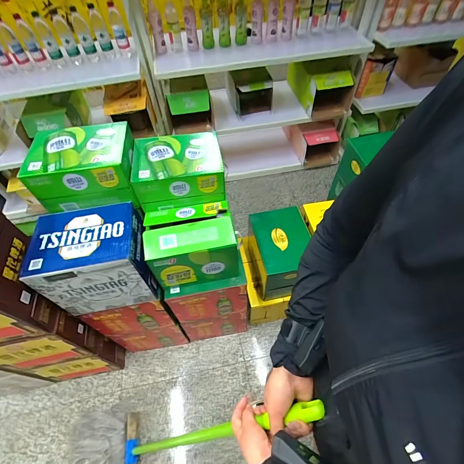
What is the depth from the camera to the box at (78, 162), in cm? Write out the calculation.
Edge pixels: (20, 167), (131, 167)
Physical size parallel to the image plane ≈ 33.9 cm
Size in the image = 131 − 20 = 111 px
Focal length ≈ 270 px
Distance = focal length × physical size ÷ size in the image = 270 × 33.9 ÷ 111 = 82.5 cm
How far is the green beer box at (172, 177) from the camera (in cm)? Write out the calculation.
Edge pixels: (130, 172), (224, 172)
Physical size parallel to the image plane ≈ 31.1 cm
Size in the image = 224 − 130 = 94 px
Distance = focal length × physical size ÷ size in the image = 270 × 31.1 ÷ 94 = 89.3 cm
